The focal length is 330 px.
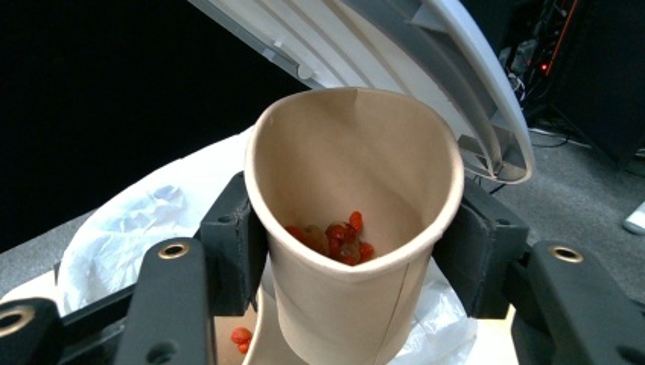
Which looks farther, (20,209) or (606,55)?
(606,55)

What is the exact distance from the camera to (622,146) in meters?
1.335

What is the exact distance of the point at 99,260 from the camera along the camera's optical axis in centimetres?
18.2

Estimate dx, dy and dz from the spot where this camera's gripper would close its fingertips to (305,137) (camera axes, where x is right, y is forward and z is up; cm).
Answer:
(-1.5, 0.3, 2.2)

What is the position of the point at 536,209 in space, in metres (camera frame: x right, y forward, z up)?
(0.875, 1.340, -0.109)

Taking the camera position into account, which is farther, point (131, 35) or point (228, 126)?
point (228, 126)

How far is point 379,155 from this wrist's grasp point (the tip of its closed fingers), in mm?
23

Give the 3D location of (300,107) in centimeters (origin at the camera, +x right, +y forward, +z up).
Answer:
(-0.7, 10.5, 2.4)

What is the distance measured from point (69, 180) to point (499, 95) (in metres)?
1.343

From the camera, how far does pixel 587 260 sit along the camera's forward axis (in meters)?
0.065

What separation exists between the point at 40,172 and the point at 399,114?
4.273 feet

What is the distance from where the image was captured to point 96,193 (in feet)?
3.812

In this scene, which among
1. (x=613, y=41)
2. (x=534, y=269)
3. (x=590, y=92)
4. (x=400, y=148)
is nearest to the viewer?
(x=534, y=269)

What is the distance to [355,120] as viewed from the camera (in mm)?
118

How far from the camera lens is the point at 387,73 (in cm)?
14.8

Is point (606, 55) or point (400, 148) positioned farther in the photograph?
point (606, 55)

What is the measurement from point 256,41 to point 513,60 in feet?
5.576

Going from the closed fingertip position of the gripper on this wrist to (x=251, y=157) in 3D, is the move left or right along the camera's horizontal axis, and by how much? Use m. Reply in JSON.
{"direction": "left", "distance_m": 0.027}

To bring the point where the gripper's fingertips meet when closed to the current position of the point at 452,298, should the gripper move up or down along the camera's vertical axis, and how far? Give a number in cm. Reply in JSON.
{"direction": "down", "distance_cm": 4.1}

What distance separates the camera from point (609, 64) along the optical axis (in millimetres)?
1358

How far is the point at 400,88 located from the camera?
0.153 meters

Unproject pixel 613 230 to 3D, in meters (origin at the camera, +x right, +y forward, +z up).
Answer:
(1.096, 1.231, -0.180)

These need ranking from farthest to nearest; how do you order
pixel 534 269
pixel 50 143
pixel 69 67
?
pixel 50 143
pixel 69 67
pixel 534 269

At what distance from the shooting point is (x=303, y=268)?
73 millimetres

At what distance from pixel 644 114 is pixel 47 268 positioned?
2339 millimetres

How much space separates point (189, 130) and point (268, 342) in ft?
3.980

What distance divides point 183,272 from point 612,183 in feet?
6.124
